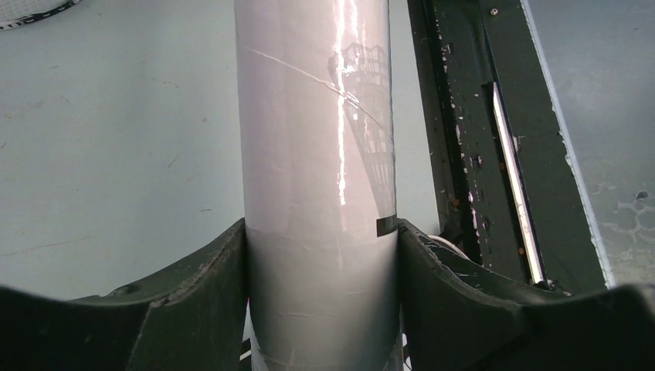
<question>How far should you strafe to line up with the tube located at [312, 44]?</question>
<answer>Just about 0.4 centimeters to the left.</answer>
<question>How far to go forward till I'm level with the tube located at [312, 44]?</question>
<answer>The tube located at [312, 44] is 2.1 centimeters ahead.</answer>
